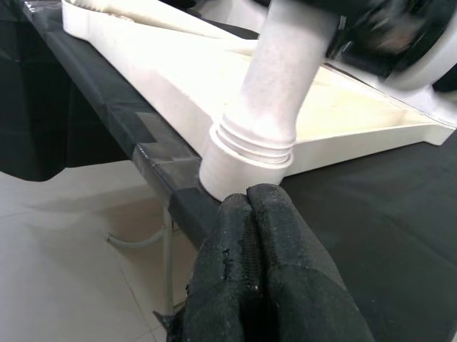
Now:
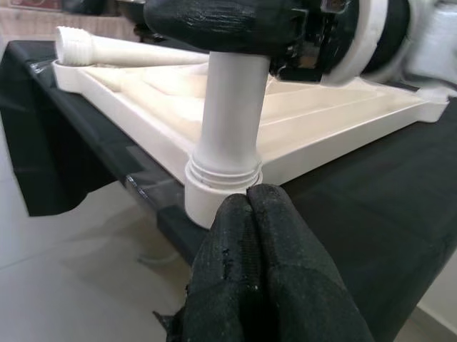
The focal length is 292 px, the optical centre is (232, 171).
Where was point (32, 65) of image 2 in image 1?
[26, 3]
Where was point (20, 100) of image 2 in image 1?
[2, 41]
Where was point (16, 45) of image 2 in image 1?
out of view
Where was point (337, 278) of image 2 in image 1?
on the gripper
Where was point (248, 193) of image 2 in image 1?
on the gripper
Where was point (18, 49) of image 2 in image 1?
out of view
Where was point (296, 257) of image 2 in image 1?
on the gripper
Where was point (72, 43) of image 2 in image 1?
out of view
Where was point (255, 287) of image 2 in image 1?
on the gripper
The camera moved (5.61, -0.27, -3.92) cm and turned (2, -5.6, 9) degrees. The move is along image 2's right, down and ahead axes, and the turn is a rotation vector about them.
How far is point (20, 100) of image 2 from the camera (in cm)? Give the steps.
Match in image 1: (2, 41)
Lens distortion: small
With the camera's turn undone = (2, 41) rotated by (-2, 5.6, -9) degrees = (33, 94)
Shift in x = 33 − 20 = 13 px
Pixels from centre = 33 − 232 = -199 px
Depth = (focal length × move right − pixels from centre × move ahead) ÷ shift = (292 × 5.61 − (-199) × (-3.92)) ÷ 13 = (1638.12 − 780.08) ÷ 13 = 858.04 ÷ 13 = 66.0 cm
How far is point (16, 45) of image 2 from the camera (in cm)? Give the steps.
Match in image 1: out of view, so can't triangulate
Depth by eye ≈ 58.0 cm
